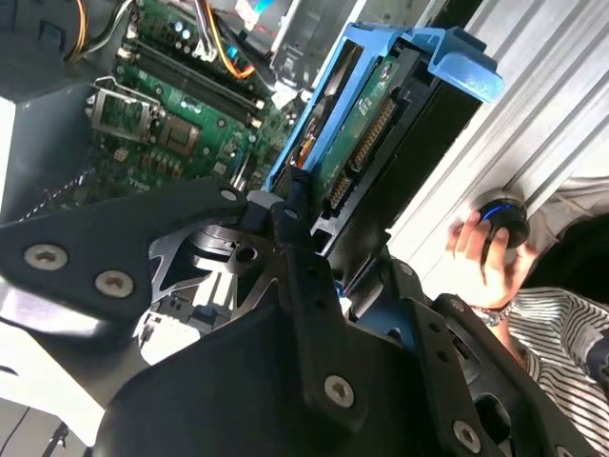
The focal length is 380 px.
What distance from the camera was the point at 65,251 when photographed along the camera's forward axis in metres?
0.069

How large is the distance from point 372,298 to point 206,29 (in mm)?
313

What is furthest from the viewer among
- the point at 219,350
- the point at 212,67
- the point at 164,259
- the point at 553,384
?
the point at 553,384

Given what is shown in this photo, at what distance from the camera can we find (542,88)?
0.420 metres

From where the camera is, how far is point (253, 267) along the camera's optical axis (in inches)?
4.45

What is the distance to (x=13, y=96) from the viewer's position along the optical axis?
290 mm

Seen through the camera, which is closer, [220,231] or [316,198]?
[220,231]

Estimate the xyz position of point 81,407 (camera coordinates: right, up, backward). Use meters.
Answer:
(-0.036, -0.030, -0.061)

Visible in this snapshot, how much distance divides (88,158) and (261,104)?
0.740 feet

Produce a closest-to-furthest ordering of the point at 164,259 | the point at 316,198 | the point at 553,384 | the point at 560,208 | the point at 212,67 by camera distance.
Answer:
the point at 164,259
the point at 316,198
the point at 212,67
the point at 553,384
the point at 560,208

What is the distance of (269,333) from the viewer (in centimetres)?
7.8

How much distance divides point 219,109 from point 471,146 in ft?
0.987

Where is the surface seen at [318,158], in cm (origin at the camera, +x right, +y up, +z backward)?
(0.7, 2.9, -16.0)

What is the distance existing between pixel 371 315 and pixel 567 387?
27.94 inches

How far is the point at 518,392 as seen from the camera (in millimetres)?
90

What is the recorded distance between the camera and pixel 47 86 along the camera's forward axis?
1.074 ft

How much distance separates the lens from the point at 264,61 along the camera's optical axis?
0.341 m

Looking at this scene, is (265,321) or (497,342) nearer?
(265,321)

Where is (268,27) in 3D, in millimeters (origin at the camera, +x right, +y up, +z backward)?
(-30, 178, -334)

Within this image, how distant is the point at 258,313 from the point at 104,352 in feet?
0.099

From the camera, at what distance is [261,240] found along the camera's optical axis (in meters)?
0.118

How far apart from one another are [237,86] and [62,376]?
15.01 inches
